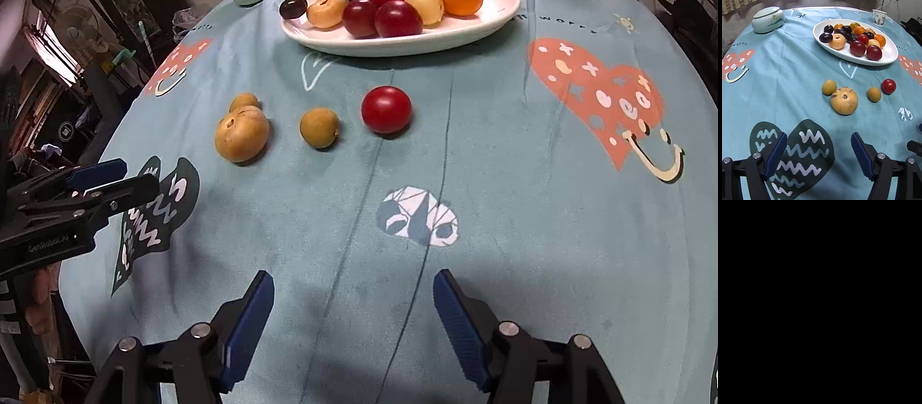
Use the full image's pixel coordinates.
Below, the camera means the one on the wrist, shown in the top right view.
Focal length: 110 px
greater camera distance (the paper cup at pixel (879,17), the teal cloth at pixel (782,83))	the paper cup
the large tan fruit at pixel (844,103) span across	1.7 inches
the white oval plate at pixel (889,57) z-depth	9.6 inches
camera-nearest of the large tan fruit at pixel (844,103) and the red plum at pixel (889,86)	the large tan fruit
